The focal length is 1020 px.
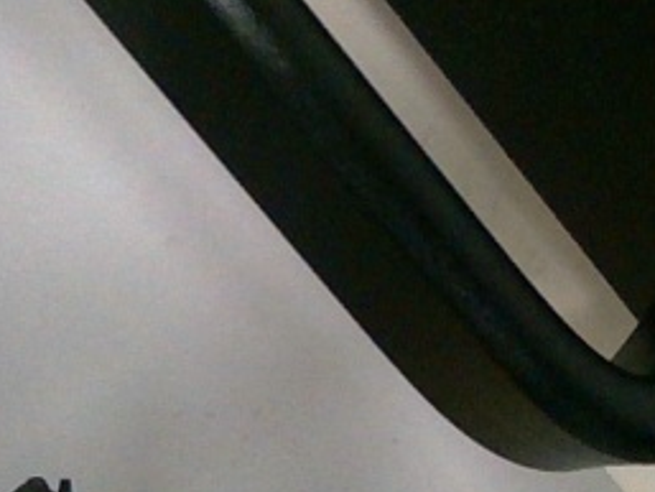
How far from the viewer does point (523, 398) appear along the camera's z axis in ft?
0.253

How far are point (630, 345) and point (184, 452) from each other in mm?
156

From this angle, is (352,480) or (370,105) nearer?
(370,105)

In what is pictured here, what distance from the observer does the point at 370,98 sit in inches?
3.02

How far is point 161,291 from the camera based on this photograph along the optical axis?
0.800ft

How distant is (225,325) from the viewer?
0.817 feet

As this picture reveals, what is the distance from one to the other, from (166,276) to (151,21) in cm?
17.0

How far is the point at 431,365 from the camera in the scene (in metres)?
0.083

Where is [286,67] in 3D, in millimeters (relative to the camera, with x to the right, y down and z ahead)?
(-3, -13, 74)

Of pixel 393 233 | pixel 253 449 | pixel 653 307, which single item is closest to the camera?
pixel 393 233

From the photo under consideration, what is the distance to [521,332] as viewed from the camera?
0.250ft

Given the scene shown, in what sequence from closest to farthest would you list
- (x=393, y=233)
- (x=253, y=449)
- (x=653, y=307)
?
(x=393, y=233), (x=653, y=307), (x=253, y=449)

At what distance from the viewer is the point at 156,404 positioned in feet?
0.772

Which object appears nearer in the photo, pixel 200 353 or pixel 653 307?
pixel 653 307

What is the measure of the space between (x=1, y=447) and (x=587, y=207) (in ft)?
0.515

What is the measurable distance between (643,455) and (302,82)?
4.0 cm

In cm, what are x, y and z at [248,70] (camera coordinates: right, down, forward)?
(-0.6, -1.3, 7.5)

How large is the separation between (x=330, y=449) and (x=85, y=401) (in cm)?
6.3

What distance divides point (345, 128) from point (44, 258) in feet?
0.562

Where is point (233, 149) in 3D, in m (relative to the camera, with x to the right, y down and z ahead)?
(-0.008, -0.008, 0.082)

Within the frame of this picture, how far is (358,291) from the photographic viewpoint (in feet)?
0.271

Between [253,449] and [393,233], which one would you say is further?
[253,449]

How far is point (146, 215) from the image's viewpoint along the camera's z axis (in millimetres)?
248
